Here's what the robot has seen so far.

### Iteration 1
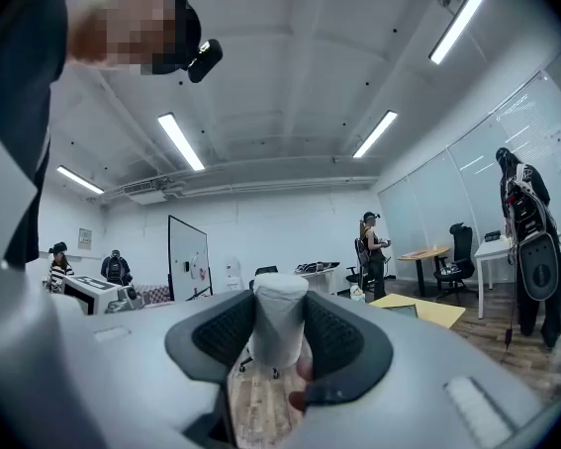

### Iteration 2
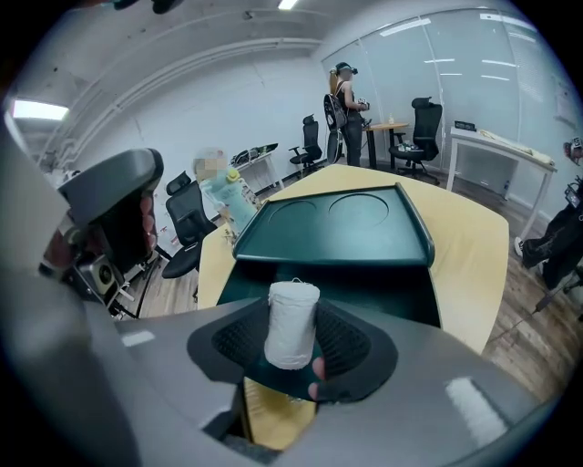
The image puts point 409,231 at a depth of 0.12m.
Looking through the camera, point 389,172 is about 1.77m away.
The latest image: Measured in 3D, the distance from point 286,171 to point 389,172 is 1.93m.
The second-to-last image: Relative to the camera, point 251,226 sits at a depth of 3.31m.
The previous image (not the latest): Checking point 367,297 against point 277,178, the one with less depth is point 367,297.
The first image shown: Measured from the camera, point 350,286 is 3.17m away.
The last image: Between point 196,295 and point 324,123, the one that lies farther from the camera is point 324,123.
